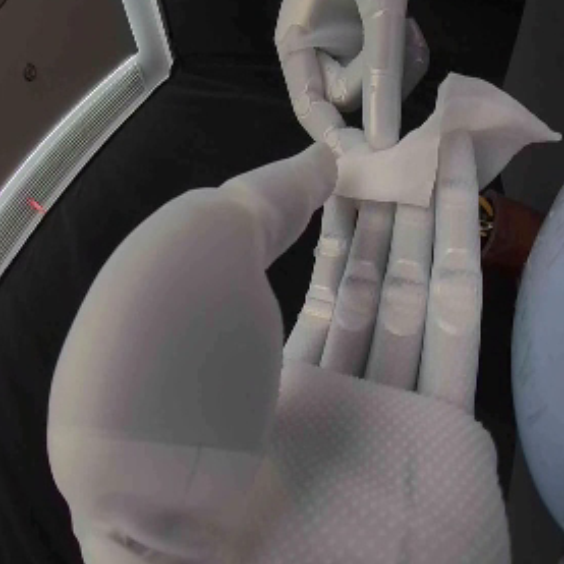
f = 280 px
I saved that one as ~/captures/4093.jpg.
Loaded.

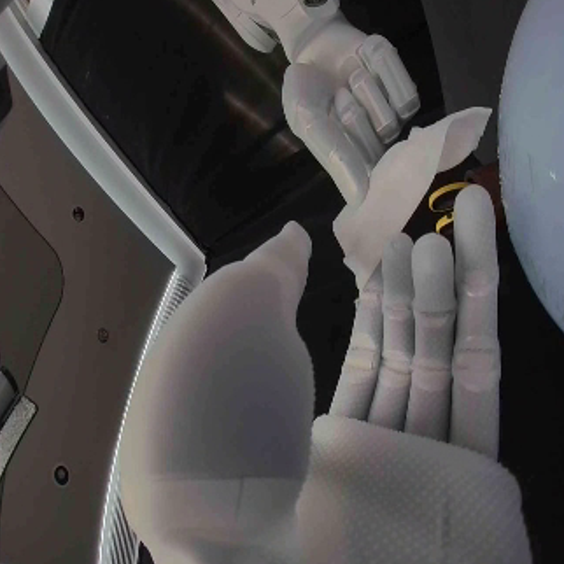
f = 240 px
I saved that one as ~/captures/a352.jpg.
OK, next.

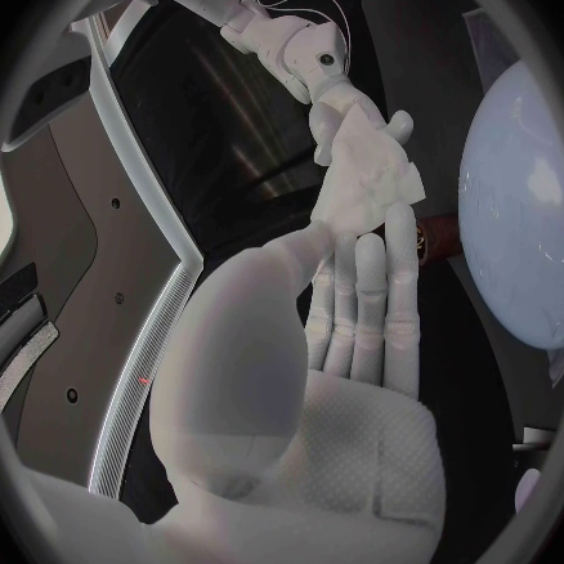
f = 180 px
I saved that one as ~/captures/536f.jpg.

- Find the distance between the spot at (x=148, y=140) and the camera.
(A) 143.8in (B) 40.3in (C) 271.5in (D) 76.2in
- B
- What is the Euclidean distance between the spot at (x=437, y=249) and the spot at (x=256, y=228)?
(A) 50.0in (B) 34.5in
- A
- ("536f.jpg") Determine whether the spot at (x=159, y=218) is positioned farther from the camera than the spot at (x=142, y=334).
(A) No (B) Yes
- B
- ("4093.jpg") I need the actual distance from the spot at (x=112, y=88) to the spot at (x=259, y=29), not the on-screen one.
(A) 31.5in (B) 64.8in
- A
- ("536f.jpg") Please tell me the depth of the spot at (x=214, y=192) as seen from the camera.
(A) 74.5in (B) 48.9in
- B
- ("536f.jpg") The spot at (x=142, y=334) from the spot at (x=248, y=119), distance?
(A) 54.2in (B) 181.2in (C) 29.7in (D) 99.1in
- A
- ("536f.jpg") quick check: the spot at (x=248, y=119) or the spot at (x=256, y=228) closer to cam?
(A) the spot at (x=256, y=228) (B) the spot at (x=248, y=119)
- B
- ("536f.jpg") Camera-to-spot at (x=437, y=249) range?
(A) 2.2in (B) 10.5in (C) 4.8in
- B
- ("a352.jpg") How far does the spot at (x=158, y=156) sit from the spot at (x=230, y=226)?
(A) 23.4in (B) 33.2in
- A
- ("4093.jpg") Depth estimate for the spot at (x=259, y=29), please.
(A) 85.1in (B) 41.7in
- B
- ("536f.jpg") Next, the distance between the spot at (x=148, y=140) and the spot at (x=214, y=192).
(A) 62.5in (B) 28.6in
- B
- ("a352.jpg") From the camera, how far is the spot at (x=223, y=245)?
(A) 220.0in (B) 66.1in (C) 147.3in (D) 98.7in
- B
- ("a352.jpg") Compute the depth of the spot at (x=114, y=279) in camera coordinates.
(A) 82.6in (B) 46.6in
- B
